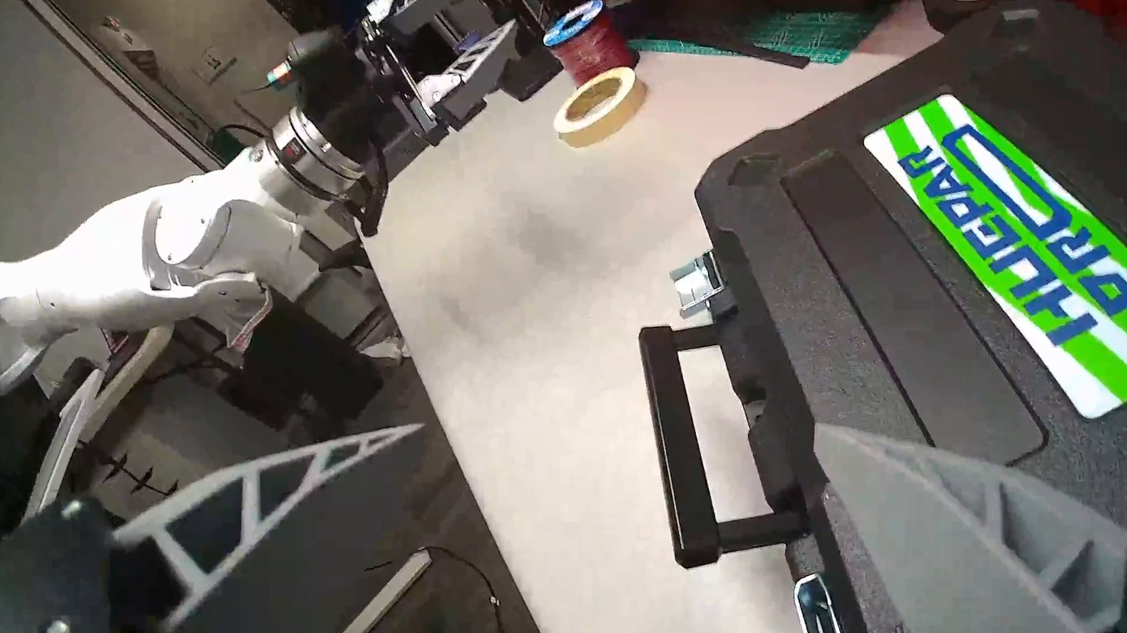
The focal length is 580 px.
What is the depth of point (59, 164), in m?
1.78
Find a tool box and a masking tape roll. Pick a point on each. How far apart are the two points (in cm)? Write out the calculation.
Tool box: at (1022, 253), depth ≈ 17.6 cm
Masking tape roll: at (595, 122), depth ≈ 63.8 cm
Difference in the image plane ≈ 22.9 cm
Depth difference = 63.8 − 17.6 = 46.2 cm
Straight-line distance = √(difference in the image plane² + depth difference²) = √(22.9² + 46.2²) = 51.6 cm
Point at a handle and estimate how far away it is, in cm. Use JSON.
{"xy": [701, 538], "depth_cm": 20.6}
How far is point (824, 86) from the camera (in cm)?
48.6
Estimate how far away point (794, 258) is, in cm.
23.0
